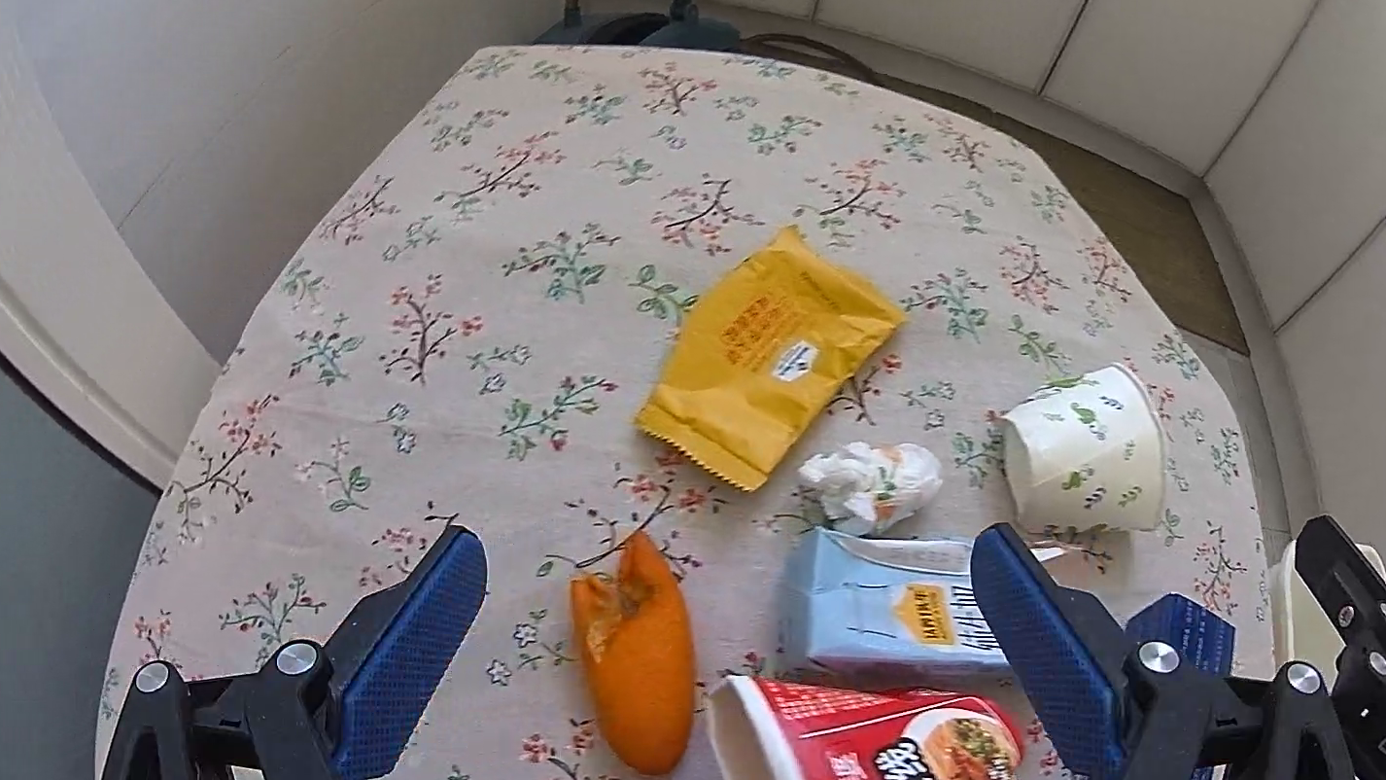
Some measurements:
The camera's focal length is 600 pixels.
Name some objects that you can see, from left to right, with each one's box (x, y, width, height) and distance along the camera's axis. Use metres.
- orange peel: [570, 531, 126, 245]; 0.185 m
- yellow snack packet: [636, 227, 269, 264]; 0.266 m
- light blue box: [780, 529, 231, 160]; 0.188 m
- crumpled white tissue: [798, 442, 144, 94]; 0.223 m
- white paper cup: [1001, 365, 163, 166]; 0.231 m

